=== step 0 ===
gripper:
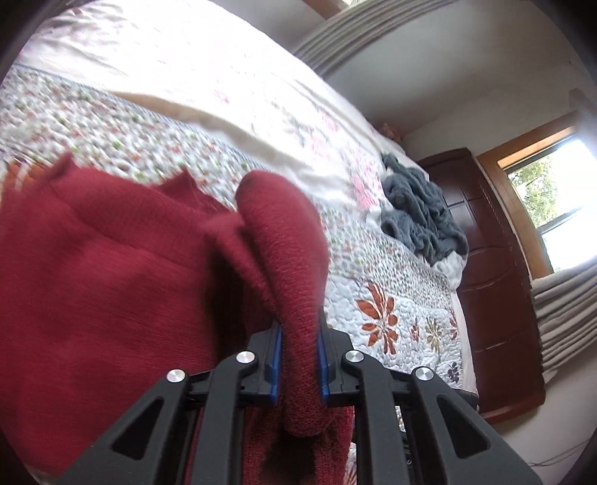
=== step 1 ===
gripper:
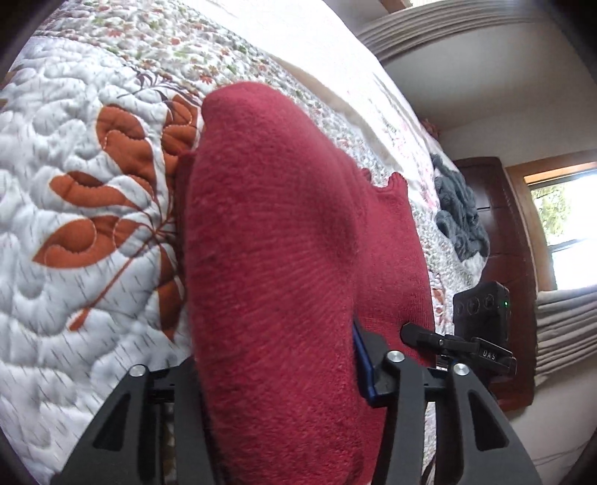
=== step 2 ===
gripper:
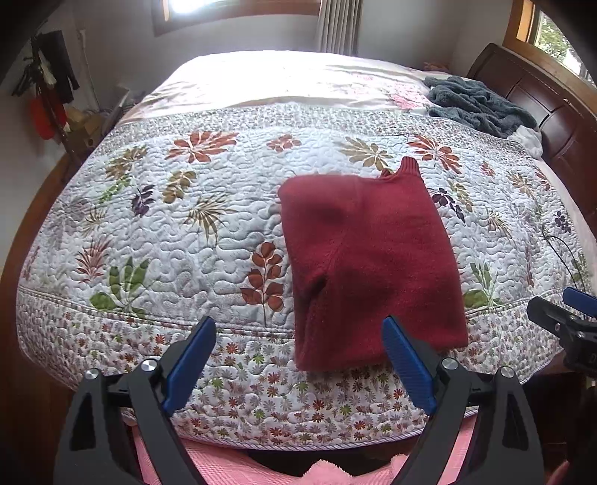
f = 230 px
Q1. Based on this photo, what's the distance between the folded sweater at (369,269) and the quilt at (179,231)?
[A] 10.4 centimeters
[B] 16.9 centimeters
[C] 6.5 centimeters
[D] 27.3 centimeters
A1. D

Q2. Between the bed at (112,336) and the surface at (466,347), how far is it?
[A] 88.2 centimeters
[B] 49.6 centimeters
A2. B

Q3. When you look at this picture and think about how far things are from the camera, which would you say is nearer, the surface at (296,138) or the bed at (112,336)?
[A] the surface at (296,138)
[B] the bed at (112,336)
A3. B

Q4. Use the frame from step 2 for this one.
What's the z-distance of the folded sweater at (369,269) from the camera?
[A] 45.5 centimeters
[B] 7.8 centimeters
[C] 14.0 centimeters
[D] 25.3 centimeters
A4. D

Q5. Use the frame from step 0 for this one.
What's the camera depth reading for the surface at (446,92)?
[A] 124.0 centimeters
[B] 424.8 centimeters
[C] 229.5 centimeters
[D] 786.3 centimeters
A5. A

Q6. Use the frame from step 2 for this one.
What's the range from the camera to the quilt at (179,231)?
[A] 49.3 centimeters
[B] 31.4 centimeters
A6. B

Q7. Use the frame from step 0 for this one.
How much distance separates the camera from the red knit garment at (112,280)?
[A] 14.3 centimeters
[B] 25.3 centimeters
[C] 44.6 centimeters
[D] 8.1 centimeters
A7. A

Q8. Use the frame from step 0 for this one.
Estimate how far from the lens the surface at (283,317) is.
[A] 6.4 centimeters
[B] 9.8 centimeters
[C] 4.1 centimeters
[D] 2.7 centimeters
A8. B

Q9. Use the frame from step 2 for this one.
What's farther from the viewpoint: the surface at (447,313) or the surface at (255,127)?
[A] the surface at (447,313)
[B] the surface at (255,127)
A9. B

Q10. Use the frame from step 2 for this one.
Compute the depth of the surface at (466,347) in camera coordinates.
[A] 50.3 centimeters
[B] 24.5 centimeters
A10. B

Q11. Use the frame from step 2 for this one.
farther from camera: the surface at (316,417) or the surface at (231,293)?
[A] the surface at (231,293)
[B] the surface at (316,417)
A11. A

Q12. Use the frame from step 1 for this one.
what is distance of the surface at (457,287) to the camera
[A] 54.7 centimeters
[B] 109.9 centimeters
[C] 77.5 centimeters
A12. C

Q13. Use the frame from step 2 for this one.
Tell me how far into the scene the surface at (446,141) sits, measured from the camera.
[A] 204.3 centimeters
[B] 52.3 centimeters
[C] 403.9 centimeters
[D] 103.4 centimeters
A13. B

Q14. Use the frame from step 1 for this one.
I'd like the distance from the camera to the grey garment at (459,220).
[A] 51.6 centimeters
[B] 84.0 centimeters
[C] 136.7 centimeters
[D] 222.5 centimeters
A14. B

